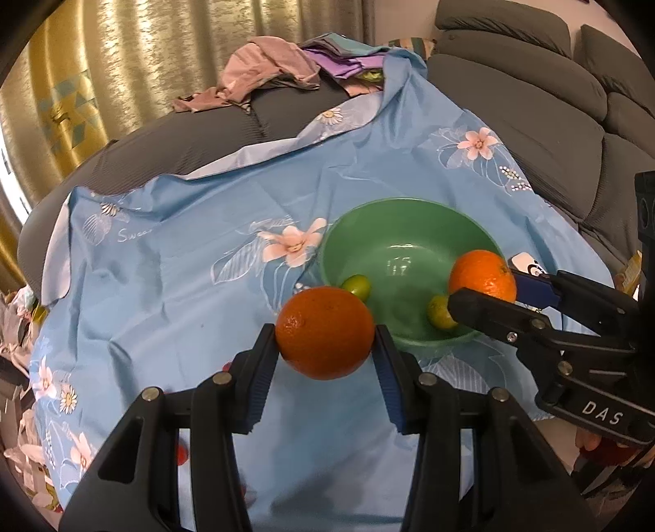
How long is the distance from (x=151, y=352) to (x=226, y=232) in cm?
23.4

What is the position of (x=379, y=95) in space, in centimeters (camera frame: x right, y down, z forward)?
(13.5, -45.9, 54.8)

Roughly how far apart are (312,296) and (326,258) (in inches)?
6.34

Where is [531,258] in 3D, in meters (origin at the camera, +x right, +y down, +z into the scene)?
(0.332, -0.015, 0.313)

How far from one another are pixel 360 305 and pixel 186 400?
82 mm

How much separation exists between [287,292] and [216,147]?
0.421 meters

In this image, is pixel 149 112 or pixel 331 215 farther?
pixel 149 112

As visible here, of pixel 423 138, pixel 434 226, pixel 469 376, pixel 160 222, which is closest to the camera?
pixel 469 376

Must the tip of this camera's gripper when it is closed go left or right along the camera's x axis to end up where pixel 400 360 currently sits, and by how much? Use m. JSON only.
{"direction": "right", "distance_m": 0.028}

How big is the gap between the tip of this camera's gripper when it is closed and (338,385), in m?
0.127

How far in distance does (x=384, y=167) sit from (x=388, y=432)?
1.669 feet

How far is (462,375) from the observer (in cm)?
22.4

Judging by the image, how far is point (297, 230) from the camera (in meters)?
0.385

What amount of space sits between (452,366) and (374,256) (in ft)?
0.565

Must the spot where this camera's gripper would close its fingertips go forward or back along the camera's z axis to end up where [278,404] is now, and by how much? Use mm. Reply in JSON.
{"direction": "forward", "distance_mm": 97}

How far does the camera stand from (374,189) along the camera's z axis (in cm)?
46.3

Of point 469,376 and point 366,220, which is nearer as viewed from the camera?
point 469,376

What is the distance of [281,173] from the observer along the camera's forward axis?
1.710 ft

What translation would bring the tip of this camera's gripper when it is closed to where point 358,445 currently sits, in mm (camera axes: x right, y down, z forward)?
(26, 121, 48)

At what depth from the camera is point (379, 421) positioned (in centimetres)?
18.8

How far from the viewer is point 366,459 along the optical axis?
0.572ft

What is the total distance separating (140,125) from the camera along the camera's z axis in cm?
60.8

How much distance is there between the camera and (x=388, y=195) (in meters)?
0.444

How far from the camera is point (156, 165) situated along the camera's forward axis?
0.422 metres

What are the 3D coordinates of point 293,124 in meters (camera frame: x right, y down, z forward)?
(-0.086, -0.352, 0.544)

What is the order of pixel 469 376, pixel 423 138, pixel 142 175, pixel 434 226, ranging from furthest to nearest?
pixel 423 138
pixel 142 175
pixel 434 226
pixel 469 376

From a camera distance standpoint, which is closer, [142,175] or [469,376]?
[469,376]
